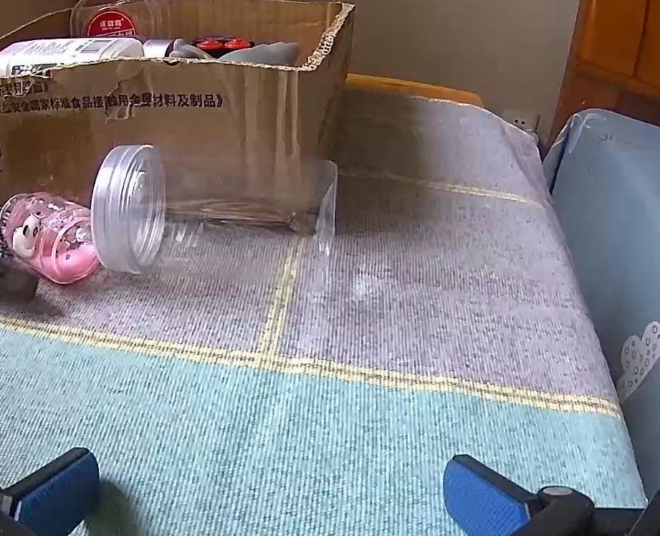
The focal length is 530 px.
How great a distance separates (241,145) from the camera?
21.8 cm

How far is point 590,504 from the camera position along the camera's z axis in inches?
3.39

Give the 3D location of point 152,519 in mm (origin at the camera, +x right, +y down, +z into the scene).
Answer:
(-49, 69, 130)

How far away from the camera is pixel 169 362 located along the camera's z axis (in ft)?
0.58

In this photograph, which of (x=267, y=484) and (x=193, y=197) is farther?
(x=193, y=197)

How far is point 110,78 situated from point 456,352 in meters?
0.18

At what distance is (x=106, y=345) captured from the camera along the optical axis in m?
0.18

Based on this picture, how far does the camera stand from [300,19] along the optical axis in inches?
16.00

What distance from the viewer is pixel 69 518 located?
0.10 m

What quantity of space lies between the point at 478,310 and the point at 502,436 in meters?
0.06

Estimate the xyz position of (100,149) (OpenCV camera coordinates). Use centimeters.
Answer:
(-10.2, -5.6, 22.3)

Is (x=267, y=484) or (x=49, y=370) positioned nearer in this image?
(x=267, y=484)

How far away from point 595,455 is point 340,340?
0.10 meters

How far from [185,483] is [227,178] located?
13.3 cm

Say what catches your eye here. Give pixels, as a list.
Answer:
- clear jar (213, 208)

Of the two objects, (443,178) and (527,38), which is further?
(527,38)

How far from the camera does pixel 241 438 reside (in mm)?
156

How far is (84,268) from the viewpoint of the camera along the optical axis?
20.3cm
